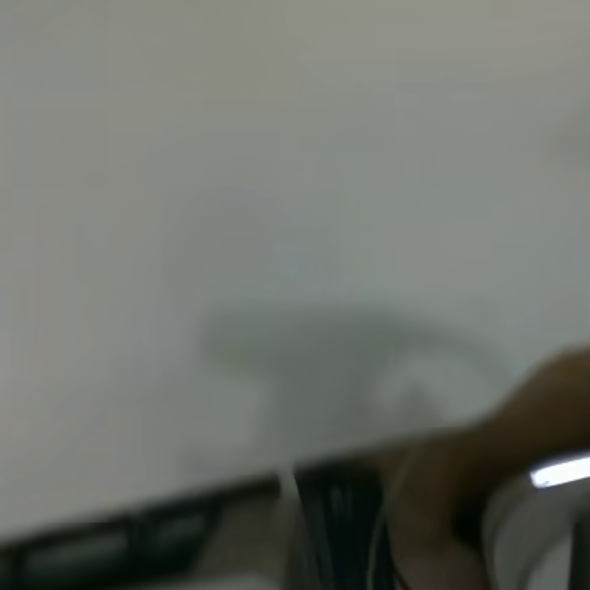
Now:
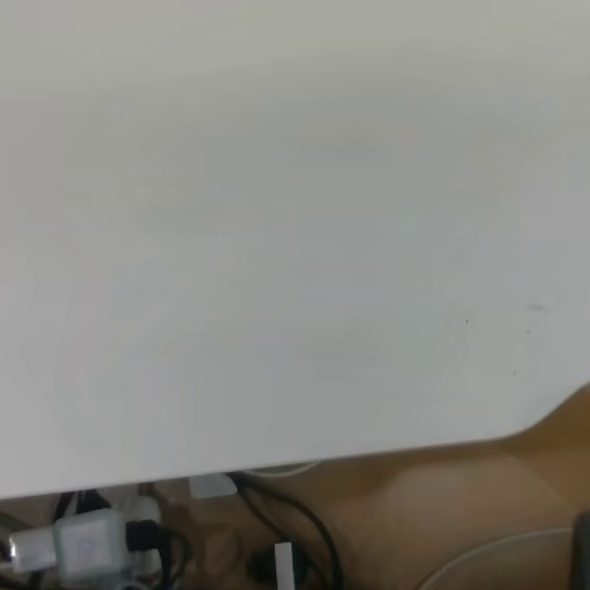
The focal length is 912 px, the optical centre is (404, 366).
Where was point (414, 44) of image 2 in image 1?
[341, 55]
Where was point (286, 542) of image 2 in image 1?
hidden
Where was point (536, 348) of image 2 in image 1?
[490, 341]
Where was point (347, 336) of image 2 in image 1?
[315, 353]
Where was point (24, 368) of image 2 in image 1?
[24, 420]
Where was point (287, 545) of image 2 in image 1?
hidden
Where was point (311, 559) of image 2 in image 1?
hidden
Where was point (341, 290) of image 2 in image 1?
[304, 310]
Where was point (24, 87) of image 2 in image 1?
out of view
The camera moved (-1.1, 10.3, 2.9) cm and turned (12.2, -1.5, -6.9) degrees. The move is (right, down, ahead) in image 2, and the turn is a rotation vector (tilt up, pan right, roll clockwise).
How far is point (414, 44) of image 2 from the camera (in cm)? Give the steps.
In image 1: (341, 55)
Lens distortion: small
With the camera's turn undone = (341, 55) rotated by (-12.2, 1.5, 6.9) degrees = (392, 256)
Shift in y = 256 - 44 = 212 px
Pixels from centre = 256 - 366 = -110 px
Depth = (focal length * move down - pixels from centre * move ahead) / shift = (912 * 10.3 - (-110) * 2.9) / 212 = (9393.6 - (-319)) / 212 = 9712.6 / 212 = 45.8 cm
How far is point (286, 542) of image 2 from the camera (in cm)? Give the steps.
In image 1: hidden, so can't triangulate
Estimated depth ≈ 122.2 cm
